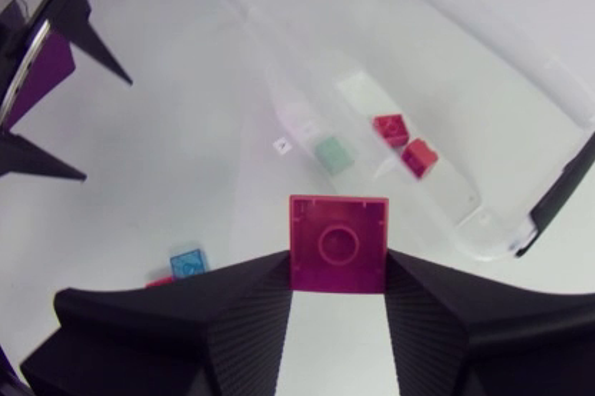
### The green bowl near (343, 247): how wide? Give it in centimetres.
The camera can't see the green bowl from here.

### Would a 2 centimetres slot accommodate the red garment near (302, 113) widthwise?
I can't tell, because I don't see any red garment.

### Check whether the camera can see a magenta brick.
Yes

